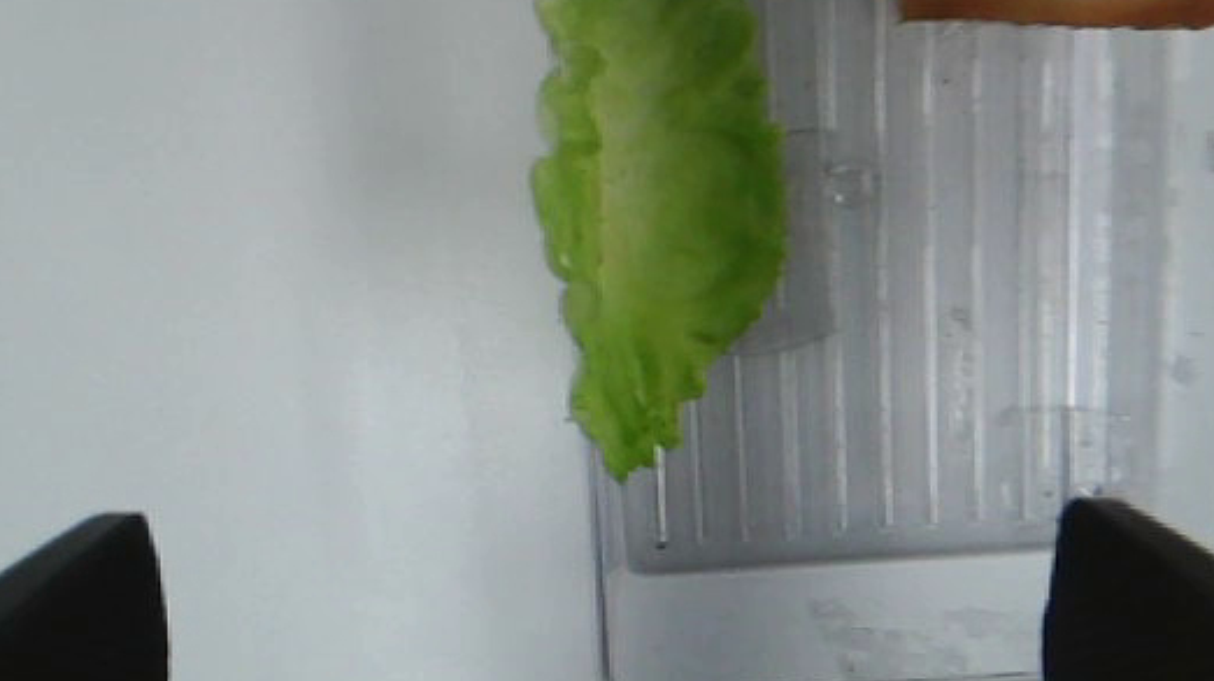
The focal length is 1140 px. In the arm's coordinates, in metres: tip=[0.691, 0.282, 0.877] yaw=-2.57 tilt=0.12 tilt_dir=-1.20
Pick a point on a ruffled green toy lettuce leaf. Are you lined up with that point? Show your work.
Ruffled green toy lettuce leaf: at (659, 187)
Going straight down, the gripper lands at: (580, 302)
Gap right in the image ≈ 0.018 m
Gap up in the image ≈ 0.021 m
Image right, in the arm's axes = (cos(yaw), sin(yaw)) = (cos(-2.57), sin(-2.57)) = (-0.841, -0.541)
Image up, in the arm's axes = (-sin(yaw), cos(yaw)) = (0.541, -0.841)
Move = gap right · image right + gap up · image up = 0.018 · (-0.841, -0.541) + 0.021 · (0.541, -0.841) = (-0.004, -0.027) m
New position = tip + move = (0.691, 0.282) + (-0.004, -0.027) = (0.687, 0.255) m
Distance to move = √((-0.004)² + (-0.027)²) = 0.027 m
Lined up (within 0.02 m)? 0.027 ≥ 0.02, so no
